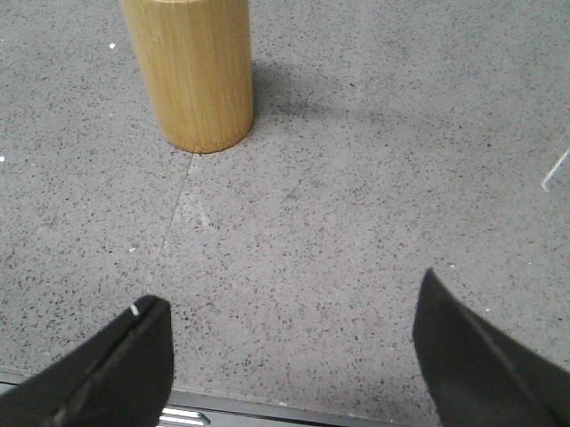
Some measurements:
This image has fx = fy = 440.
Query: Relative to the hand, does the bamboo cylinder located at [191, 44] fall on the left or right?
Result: Going by the photo, left.
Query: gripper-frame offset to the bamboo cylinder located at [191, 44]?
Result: It's 6.0 cm to the left, 6.8 cm up and 18.7 cm forward in the gripper's frame.
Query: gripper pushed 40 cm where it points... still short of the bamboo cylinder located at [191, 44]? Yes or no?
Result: no
